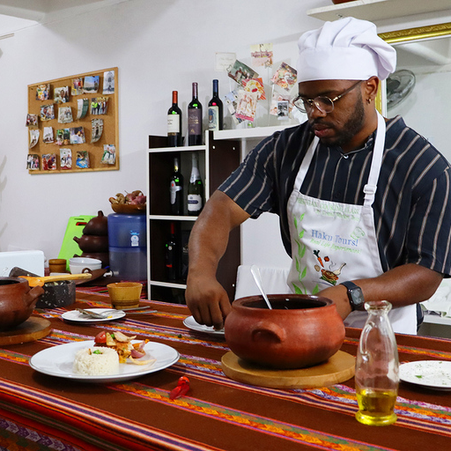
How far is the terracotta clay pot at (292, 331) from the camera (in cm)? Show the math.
Edges: (224, 331), (345, 331)
Actual size ~ 21.1 cm
Apparent size = 345 - 224 = 121 px
Focal length ~ 610 px
Distance from the camera = focal length * actual size / apparent size = 610 * 21.1 / 121 = 106.4 cm
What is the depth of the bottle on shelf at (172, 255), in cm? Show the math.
Edges: (173, 221), (173, 282)
Actual size ~ 40.0 cm
Apparent size = 282 - 221 = 61 px
Distance from the camera = focal length * actual size / apparent size = 610 * 40.0 / 61 = 400.0 cm
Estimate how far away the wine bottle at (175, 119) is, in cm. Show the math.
Edges: (173, 90), (175, 147)
Actual size ~ 36.4 cm
Apparent size = sqrt((175 - 173)**2 + (147 - 90)**2) = 57 px
Distance from the camera = focal length * actual size / apparent size = 610 * 36.4 / 57 = 389.5 cm
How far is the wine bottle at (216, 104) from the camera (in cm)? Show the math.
Edges: (215, 79), (215, 130)
Actual size ~ 32.0 cm
Apparent size = 130 - 79 = 51 px
Distance from the camera = focal length * actual size / apparent size = 610 * 32.0 / 51 = 382.7 cm
